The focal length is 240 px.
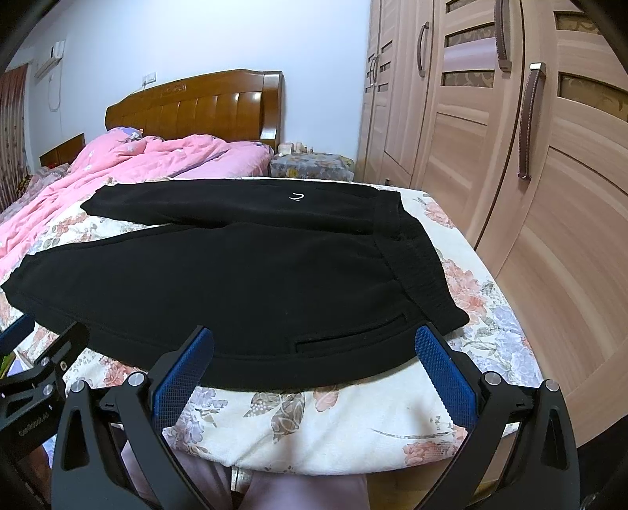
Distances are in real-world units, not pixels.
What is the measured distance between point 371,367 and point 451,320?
0.103m

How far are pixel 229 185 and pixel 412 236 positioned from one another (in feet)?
1.226

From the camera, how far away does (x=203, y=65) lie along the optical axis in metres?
1.311

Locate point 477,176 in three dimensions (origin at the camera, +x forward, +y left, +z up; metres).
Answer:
(0.370, -0.309, 0.151)

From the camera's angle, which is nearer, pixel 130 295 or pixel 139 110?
pixel 130 295

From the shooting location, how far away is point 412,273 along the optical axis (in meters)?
0.276

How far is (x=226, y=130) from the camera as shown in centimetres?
149.1

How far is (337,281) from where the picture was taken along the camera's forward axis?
26.5 centimetres

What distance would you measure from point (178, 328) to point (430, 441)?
25.9 centimetres

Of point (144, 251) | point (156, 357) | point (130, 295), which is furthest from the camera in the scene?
point (144, 251)

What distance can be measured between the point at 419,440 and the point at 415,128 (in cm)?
78.0

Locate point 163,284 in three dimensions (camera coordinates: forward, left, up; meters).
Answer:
(0.254, 0.183, -0.036)

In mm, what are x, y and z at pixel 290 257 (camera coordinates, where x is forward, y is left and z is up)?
(291, 29, -3)

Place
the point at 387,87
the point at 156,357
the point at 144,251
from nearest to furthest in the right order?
the point at 156,357 → the point at 144,251 → the point at 387,87

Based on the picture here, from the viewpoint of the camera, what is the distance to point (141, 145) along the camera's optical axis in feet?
3.878

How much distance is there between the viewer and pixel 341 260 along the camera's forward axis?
0.948 ft

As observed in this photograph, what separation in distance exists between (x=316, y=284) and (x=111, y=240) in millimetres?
383

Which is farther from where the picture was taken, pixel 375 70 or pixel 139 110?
pixel 139 110

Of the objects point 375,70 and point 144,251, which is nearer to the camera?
point 144,251

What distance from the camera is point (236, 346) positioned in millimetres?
201

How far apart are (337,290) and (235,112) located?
1682mm

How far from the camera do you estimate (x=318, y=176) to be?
4.885 feet

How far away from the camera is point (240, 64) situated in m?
1.337
